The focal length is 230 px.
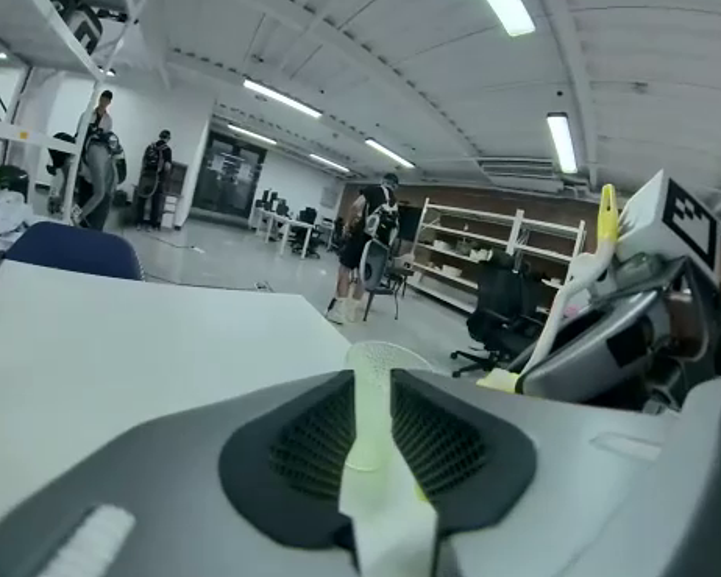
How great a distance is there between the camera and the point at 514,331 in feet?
6.46

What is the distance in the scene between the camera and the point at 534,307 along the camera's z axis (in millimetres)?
2100

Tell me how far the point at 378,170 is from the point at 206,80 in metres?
4.08

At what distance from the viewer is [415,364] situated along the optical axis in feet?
0.71

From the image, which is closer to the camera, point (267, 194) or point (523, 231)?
point (523, 231)

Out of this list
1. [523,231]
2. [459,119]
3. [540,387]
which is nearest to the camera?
[540,387]

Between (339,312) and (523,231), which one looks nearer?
(339,312)

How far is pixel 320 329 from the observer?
0.45 metres

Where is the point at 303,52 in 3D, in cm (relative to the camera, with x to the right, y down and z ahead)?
(-74.4, -277.9, 194.9)

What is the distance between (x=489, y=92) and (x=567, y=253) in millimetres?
2589

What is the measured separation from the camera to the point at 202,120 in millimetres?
3358

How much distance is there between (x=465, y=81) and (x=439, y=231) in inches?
114.93

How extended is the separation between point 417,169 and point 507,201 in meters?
2.17

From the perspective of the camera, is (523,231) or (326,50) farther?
(523,231)

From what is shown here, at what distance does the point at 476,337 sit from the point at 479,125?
2870 mm

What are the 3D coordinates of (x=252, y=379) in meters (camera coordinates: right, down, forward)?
(-0.137, 0.117, 0.281)

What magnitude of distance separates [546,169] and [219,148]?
6.73 m

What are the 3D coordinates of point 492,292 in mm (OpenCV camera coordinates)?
(1155, 56, 1889)

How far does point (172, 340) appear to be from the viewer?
285mm

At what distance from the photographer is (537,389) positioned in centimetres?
10.9

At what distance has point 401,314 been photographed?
10.318 ft

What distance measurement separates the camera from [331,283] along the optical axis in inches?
139.09

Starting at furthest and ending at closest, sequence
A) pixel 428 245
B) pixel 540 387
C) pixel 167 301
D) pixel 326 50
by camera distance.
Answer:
pixel 428 245, pixel 326 50, pixel 167 301, pixel 540 387
